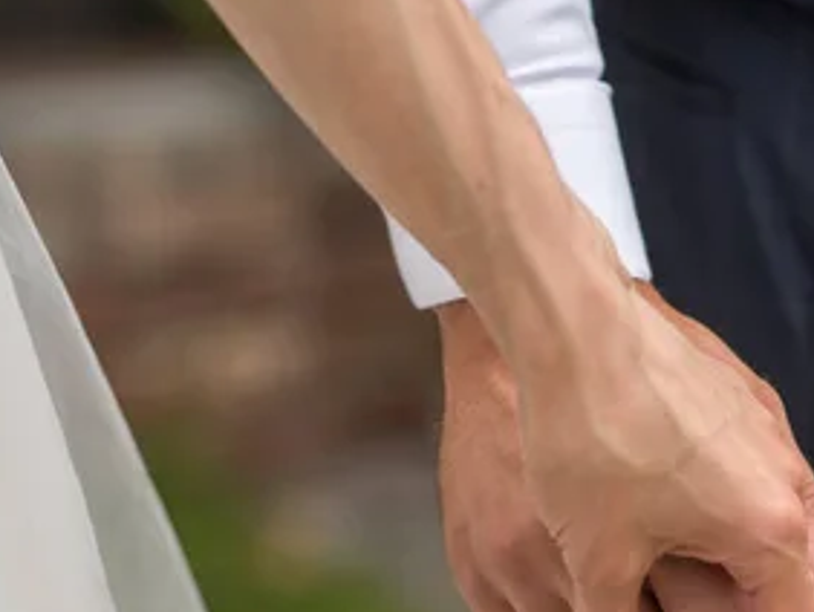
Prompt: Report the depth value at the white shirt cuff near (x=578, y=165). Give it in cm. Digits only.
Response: 100.0

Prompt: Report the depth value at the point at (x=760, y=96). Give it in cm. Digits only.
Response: 104.3

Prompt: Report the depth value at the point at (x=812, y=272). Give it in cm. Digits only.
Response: 104.4

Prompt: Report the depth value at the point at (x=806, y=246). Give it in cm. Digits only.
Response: 104.6

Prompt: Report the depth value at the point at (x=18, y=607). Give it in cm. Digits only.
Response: 93.3

